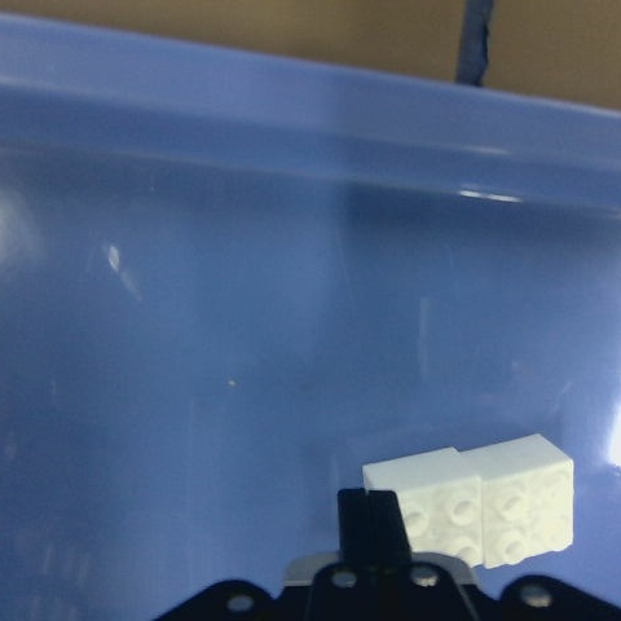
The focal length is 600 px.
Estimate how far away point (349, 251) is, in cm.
17.3
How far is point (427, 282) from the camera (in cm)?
18.2
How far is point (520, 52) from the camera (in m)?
0.17
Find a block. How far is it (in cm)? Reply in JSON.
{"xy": [527, 475], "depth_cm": 18.6}
